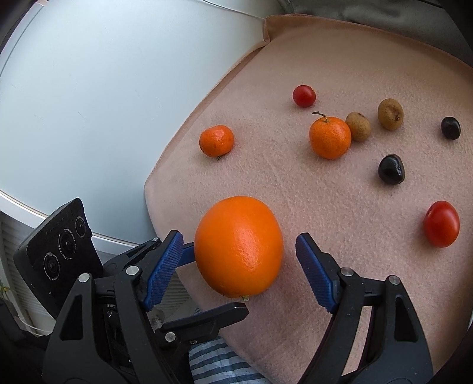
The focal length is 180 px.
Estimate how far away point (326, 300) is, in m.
0.062
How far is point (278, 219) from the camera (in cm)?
14.8
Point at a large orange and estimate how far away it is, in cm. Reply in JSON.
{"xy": [239, 236], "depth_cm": 10.7}
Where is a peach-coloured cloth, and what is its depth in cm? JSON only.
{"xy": [363, 220], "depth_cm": 10.9}
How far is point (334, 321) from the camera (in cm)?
4.5
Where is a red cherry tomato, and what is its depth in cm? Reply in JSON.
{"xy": [303, 95], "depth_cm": 16.3}
